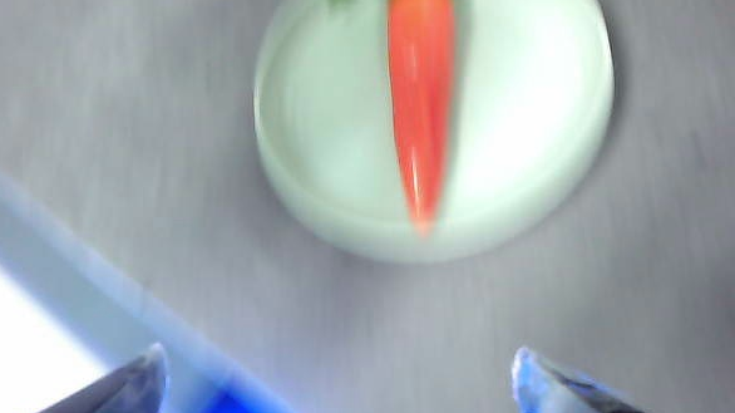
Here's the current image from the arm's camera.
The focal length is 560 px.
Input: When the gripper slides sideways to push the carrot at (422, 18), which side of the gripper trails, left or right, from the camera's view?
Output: Left
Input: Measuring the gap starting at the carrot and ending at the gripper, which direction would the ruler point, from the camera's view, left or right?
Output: Left
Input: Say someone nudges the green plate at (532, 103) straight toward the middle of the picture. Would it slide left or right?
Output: Left
